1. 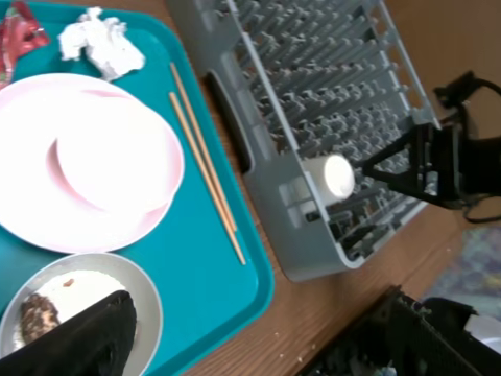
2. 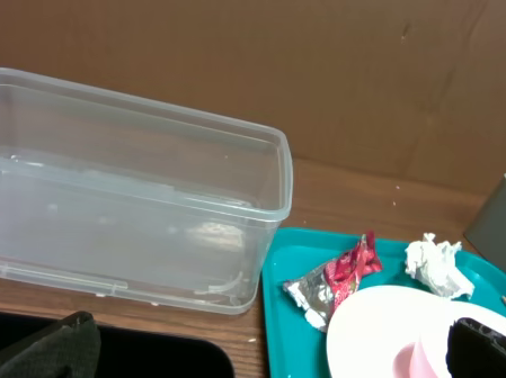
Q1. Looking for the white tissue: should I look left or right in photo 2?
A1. right

